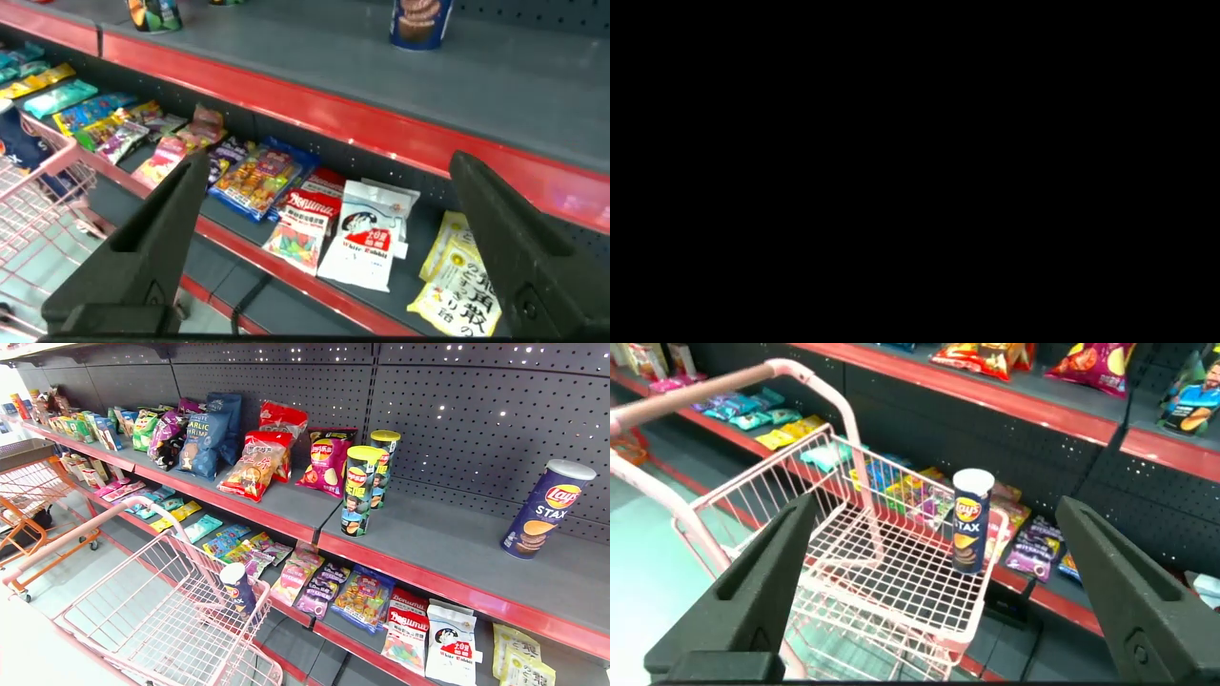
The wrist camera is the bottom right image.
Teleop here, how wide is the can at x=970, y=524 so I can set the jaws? About 6.2 cm across.
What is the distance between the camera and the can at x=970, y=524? Maybe 54.7 cm.
